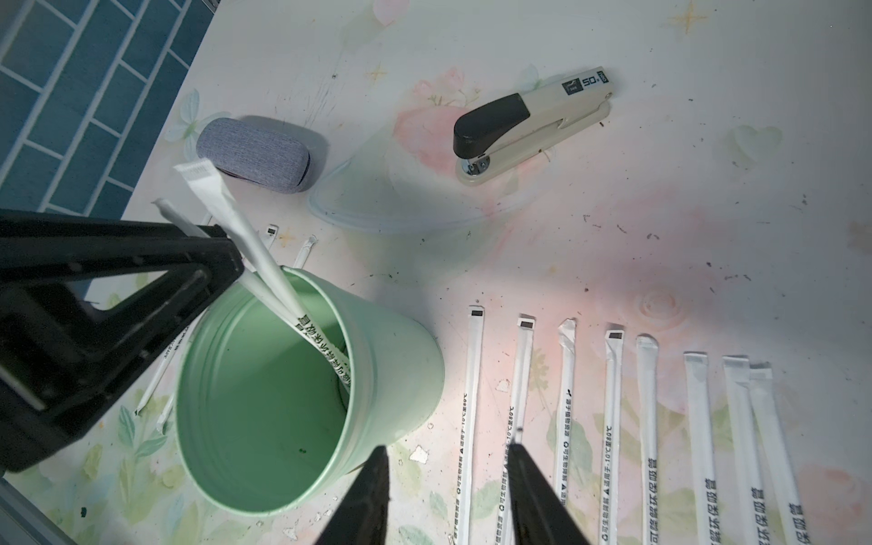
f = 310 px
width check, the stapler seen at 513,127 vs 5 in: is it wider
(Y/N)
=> N
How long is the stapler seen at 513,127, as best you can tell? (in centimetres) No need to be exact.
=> Maybe 15 cm.
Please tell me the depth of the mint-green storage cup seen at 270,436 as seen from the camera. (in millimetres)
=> Looks like 194 mm.
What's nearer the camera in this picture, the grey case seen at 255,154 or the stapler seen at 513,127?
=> Closer: the stapler
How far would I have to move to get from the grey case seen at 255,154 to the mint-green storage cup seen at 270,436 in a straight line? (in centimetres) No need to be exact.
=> 30 cm
